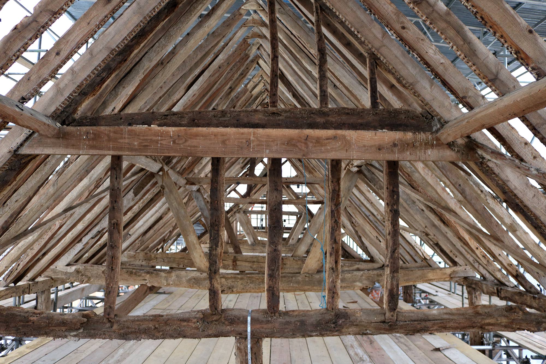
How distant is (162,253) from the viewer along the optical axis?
6.98 m

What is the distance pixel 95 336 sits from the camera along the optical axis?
3533 mm

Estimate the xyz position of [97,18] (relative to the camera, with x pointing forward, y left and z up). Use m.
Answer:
(2.61, 1.17, 1.09)

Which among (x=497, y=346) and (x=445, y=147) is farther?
(x=497, y=346)

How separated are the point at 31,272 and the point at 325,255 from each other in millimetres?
4021

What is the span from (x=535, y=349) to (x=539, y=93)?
5.86 metres

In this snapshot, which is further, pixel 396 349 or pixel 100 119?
pixel 396 349

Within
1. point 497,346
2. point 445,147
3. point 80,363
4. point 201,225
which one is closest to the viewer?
point 445,147

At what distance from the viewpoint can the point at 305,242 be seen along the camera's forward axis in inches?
243

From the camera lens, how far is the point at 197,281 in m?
5.76

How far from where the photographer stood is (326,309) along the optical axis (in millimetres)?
3613

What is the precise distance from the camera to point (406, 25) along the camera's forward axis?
276 cm

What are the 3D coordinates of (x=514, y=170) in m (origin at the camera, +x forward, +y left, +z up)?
(2.61, -1.60, 0.08)

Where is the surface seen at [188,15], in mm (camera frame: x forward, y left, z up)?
(3639, 786, 1538)

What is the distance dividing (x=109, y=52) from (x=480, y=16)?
243cm

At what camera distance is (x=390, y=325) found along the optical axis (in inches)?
141

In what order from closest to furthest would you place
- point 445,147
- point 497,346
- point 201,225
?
1. point 445,147
2. point 497,346
3. point 201,225

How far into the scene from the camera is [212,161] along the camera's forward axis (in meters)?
3.55

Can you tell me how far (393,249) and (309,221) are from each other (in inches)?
235

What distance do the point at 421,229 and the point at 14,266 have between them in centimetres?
534

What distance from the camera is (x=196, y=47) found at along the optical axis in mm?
4492

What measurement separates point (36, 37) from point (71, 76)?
451 millimetres

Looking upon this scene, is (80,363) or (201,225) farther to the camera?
(201,225)
